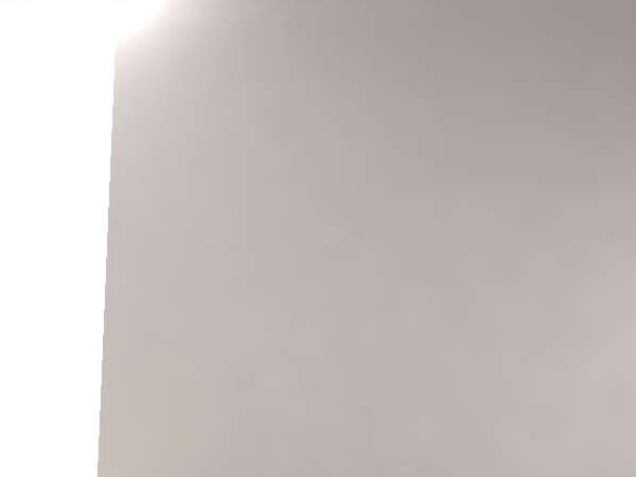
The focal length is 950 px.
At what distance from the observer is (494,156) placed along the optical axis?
4083 millimetres

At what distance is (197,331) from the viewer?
4333 millimetres

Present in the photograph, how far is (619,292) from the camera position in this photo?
3917 millimetres

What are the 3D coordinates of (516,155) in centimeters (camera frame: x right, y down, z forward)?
(85, -36, 406)

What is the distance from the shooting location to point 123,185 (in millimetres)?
4482

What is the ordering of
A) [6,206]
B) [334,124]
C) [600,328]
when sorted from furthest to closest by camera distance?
[6,206]
[334,124]
[600,328]

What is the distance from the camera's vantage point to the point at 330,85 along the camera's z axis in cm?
428

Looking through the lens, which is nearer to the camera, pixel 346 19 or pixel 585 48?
pixel 585 48

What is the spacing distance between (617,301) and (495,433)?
0.74 metres

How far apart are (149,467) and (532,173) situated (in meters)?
2.14

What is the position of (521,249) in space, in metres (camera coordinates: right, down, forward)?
(0.86, 0.05, 4.02)

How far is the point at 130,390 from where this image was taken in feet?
14.4

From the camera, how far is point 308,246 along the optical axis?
167 inches

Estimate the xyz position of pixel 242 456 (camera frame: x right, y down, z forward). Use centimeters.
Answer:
(-33, 95, 423)

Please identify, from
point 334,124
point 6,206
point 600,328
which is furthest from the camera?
point 6,206

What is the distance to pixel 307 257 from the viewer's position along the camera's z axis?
4.24m

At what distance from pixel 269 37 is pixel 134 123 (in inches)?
30.1

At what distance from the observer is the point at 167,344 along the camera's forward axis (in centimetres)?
436

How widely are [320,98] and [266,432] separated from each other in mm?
1506

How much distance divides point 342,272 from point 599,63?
56.0 inches

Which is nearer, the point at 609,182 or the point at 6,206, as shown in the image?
the point at 609,182

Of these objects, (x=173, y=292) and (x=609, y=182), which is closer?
(x=609, y=182)

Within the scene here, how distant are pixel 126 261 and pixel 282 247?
0.76m
